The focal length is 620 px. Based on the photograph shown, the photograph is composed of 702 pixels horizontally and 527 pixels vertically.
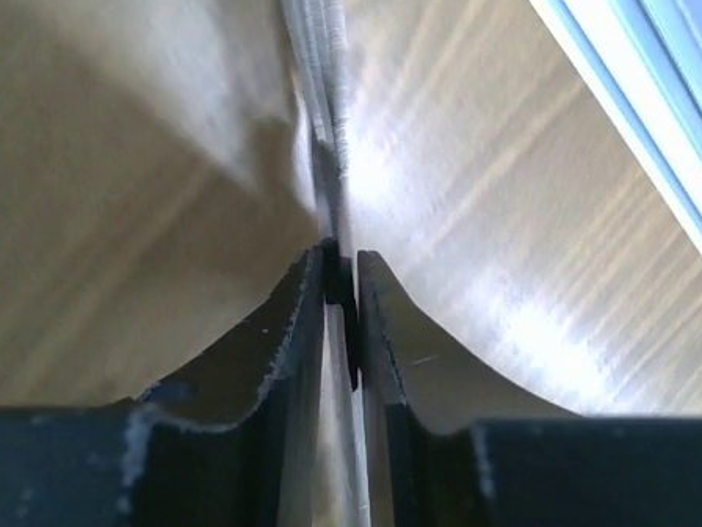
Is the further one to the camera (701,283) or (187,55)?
(701,283)

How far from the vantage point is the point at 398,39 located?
150 mm

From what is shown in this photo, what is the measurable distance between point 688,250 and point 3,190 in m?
0.203

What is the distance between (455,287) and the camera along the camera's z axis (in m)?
0.173

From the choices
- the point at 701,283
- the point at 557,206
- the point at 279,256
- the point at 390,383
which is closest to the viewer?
the point at 390,383

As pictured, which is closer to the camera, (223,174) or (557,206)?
(223,174)

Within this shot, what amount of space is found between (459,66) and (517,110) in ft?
0.072

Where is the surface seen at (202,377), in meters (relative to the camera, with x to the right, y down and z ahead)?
(-0.019, 0.015, 0.078)

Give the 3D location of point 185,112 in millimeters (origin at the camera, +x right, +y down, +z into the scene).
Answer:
(-36, -33, 134)

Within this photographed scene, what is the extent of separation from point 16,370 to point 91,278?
0.026 m

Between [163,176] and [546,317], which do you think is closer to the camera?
[163,176]

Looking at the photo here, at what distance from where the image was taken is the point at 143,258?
0.452 feet

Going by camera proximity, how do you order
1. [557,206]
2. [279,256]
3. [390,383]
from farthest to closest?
[557,206] > [279,256] > [390,383]

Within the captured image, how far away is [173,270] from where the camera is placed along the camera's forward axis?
0.463ft

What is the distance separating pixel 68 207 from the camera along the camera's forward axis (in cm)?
12.9

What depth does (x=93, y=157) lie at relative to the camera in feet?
0.424

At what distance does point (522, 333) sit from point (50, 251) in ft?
0.432

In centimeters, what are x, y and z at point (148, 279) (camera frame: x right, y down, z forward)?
(-4.7, 0.4, 13.9)

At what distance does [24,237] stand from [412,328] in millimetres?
86

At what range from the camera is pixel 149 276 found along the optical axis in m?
0.139

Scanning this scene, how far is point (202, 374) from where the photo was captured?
7.9 cm

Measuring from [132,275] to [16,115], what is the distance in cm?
4.1

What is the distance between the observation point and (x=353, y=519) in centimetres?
17.4
